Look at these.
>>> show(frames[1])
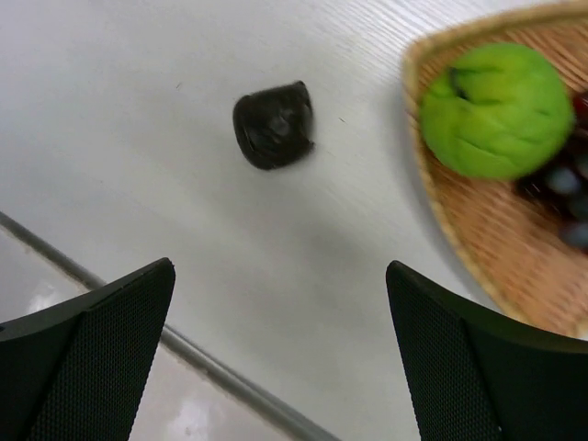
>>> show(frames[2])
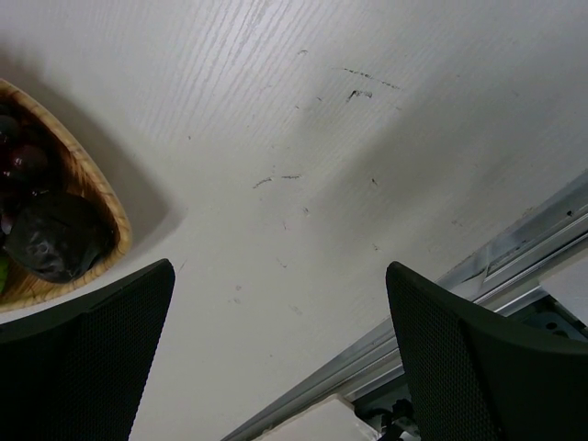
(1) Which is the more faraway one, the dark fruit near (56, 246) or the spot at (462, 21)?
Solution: dark fruit near (56, 246)
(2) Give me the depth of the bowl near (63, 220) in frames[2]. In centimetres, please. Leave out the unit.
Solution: 23
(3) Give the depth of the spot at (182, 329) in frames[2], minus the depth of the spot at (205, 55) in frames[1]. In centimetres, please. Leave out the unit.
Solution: 8
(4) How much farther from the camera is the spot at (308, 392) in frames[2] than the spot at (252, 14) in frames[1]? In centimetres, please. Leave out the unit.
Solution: 9
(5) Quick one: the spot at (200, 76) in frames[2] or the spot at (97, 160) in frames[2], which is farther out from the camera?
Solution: spot at (97, 160) in frames[2]
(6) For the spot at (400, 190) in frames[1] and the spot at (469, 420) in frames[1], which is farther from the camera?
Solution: spot at (400, 190) in frames[1]
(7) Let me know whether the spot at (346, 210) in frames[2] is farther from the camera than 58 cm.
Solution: nope
